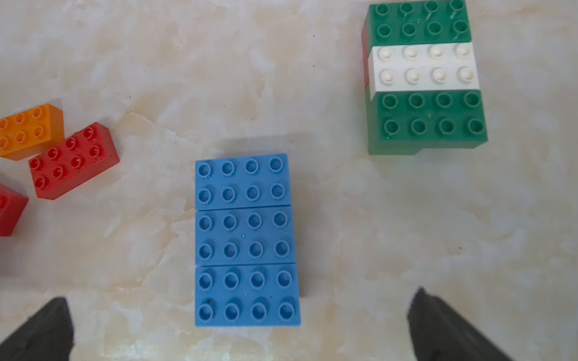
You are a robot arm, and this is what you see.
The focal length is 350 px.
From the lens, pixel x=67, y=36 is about 30.7 cm away.
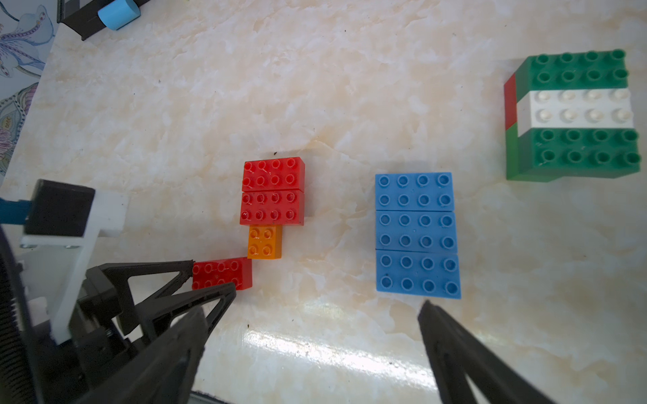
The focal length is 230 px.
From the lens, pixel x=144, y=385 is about 6.3 cm away.
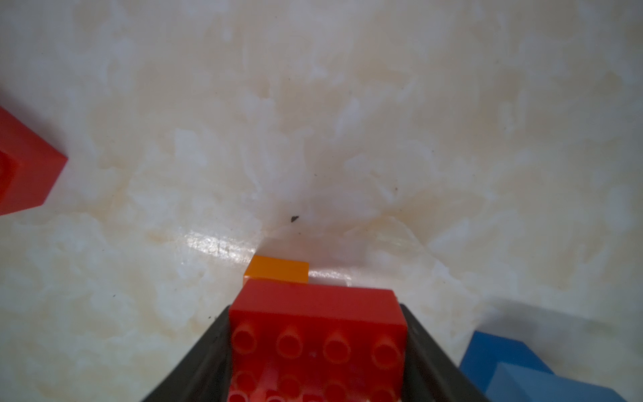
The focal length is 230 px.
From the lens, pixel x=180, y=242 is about 12.6 cm away.
